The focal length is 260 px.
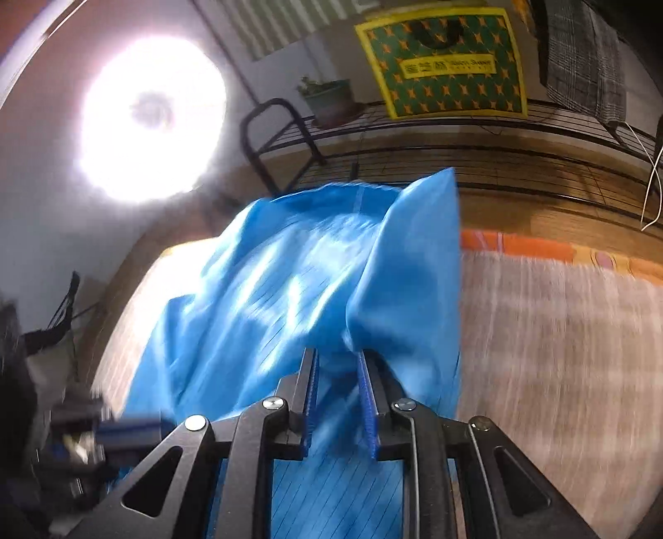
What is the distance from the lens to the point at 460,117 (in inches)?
17.44

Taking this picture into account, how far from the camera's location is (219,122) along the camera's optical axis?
337 mm

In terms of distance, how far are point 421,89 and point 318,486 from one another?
657mm

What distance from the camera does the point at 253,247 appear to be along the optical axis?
0.22 metres

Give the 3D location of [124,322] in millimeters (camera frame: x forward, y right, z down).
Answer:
(356, -389, 65)

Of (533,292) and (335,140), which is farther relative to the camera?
(335,140)

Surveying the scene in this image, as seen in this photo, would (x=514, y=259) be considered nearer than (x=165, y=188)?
Yes

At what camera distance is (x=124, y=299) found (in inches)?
52.34

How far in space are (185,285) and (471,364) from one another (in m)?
0.32

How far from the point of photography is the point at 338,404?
125 millimetres

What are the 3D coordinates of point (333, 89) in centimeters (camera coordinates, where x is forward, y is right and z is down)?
(57.5, -0.1, -56.8)

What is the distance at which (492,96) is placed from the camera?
0.35 meters

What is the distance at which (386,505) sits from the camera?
85mm

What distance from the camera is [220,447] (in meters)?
0.06

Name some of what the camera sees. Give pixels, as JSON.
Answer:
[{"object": "wire rack", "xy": [519, 124]}]

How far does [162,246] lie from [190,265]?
60.12 inches

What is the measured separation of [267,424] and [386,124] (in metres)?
0.68

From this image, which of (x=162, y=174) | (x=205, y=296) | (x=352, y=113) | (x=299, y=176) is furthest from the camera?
(x=299, y=176)
